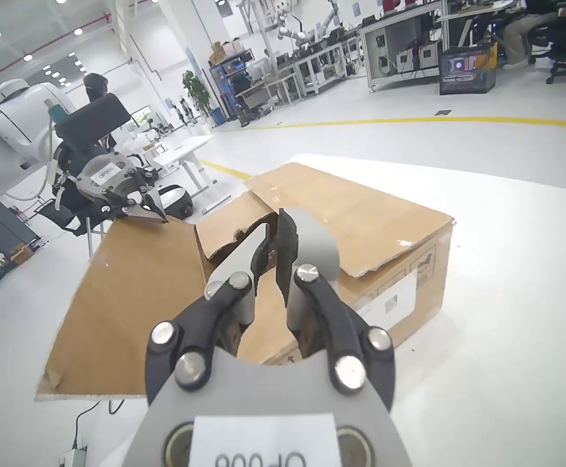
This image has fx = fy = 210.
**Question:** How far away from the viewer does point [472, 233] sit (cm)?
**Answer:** 33cm

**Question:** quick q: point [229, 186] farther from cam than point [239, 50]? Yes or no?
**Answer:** no

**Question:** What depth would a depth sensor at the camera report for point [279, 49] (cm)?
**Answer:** 493cm

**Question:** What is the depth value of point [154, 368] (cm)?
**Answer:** 6cm

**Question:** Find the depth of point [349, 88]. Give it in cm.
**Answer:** 387cm

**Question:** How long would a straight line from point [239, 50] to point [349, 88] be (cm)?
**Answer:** 337cm

